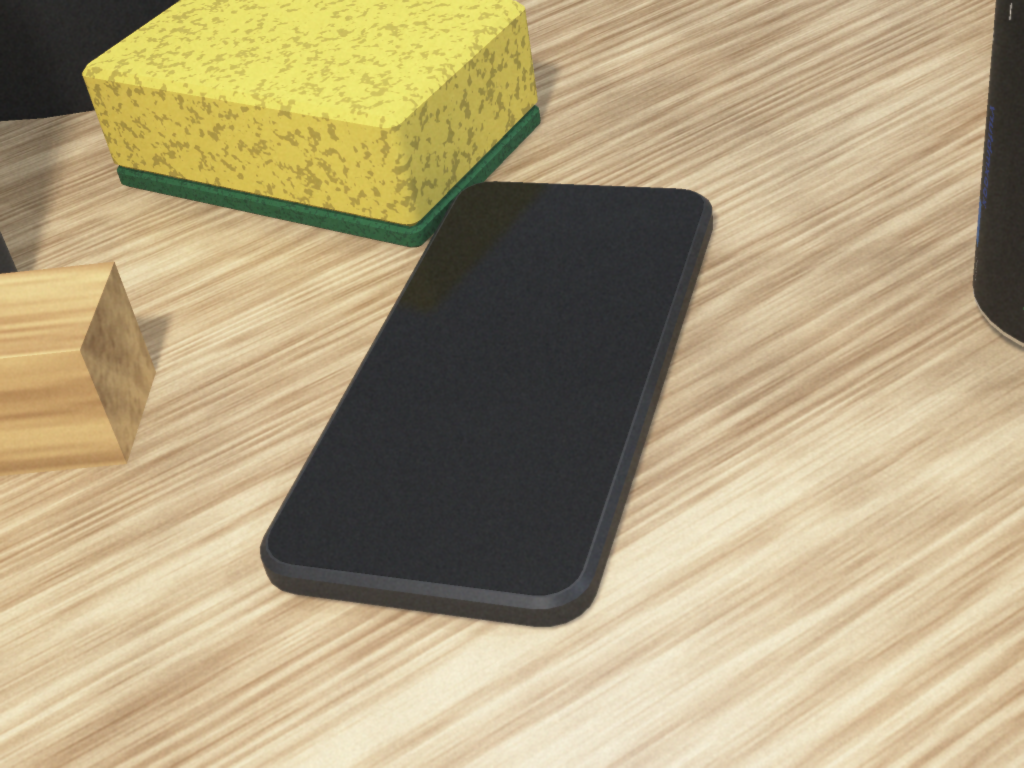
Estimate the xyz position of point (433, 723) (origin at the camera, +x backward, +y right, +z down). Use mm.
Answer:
(-257, -14, 60)

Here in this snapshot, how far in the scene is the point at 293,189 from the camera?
0.383 m

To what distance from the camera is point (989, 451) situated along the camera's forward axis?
290 mm

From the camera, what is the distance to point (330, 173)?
0.372 meters

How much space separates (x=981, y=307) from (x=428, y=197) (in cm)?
14.0

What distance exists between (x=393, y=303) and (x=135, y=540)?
0.090 metres

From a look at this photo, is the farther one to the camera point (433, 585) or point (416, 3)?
point (416, 3)

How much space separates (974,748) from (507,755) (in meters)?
0.078

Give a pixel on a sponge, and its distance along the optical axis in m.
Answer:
(320,107), 0.361 m

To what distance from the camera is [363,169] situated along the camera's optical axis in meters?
0.365

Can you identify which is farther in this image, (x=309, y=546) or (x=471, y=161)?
(x=471, y=161)

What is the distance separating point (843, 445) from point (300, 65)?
7.01 inches

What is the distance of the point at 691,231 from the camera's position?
350 mm

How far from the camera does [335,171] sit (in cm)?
37.1

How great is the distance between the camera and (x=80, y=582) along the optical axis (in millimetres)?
296

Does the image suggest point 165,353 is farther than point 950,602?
Yes

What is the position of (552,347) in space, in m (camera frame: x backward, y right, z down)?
(-0.322, 0.009, -0.008)

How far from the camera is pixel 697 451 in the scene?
0.990ft
